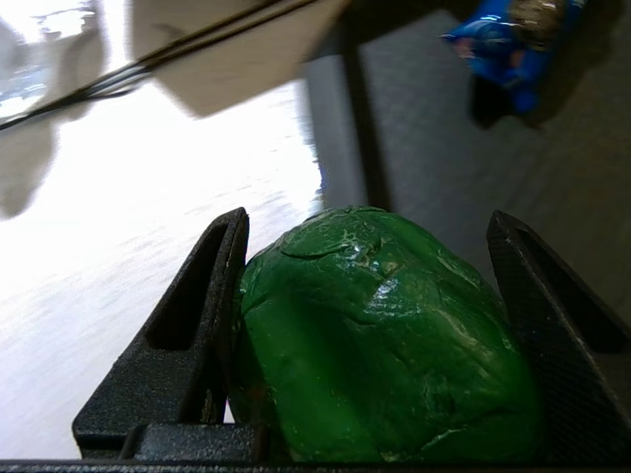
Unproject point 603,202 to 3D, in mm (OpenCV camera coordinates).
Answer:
(145, -17, 205)

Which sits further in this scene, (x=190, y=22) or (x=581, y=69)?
(x=190, y=22)

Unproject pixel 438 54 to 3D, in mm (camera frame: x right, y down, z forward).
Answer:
(76, -113, 258)

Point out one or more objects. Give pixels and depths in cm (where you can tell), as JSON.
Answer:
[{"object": "glossy green bell pepper", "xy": [376, 342]}, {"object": "blue wrapped packet", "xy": [507, 46], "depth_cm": 21.1}]

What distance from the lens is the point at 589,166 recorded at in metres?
0.21

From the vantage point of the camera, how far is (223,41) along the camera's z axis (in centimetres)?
31.5

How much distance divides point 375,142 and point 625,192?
0.440ft

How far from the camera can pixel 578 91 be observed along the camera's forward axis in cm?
22.5

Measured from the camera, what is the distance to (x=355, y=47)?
27.5cm

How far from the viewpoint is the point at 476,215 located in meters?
0.22

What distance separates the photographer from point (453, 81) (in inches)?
9.84

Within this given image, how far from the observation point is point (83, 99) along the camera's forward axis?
32.1cm

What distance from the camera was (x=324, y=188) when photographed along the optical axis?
0.827 ft

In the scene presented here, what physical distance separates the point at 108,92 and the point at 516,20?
0.28m

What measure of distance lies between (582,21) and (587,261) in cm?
14.3

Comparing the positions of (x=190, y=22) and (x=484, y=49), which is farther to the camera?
(x=190, y=22)
